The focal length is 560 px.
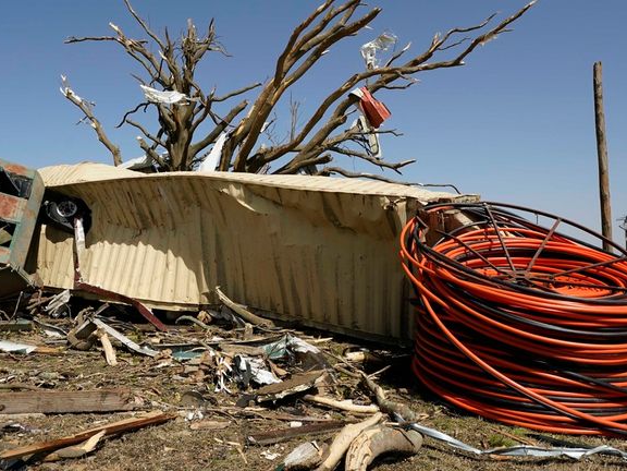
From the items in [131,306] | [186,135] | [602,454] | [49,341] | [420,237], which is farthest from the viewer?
[186,135]

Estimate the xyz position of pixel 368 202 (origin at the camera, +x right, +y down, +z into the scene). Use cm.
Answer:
(66, -40, 682)

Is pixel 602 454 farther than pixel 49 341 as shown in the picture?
No

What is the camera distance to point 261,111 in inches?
581

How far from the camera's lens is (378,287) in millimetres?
7244

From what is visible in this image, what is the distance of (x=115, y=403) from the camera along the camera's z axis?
4760mm

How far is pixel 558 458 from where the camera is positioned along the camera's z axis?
13.4ft

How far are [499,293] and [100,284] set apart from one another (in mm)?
6786

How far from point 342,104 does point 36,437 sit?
42.3ft

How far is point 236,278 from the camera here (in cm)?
832

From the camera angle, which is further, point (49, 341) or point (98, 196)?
point (98, 196)

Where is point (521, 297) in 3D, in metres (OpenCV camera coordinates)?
(1.75, 0.52, 4.78)

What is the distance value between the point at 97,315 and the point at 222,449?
208 inches

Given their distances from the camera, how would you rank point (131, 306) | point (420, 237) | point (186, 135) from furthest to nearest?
point (186, 135) > point (131, 306) > point (420, 237)

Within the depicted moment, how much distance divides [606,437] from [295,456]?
8.88 feet

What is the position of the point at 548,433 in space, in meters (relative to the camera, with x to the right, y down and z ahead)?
(1.91, 1.61, 4.64)

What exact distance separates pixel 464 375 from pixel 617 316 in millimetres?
1343

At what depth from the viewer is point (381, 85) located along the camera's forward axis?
1608 cm

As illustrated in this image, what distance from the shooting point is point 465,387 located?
5.08 m

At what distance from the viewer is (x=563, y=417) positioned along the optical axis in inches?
184

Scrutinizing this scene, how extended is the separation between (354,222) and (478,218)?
1.52 m

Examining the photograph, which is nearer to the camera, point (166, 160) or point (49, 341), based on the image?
point (49, 341)

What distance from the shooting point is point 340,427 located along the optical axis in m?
4.53
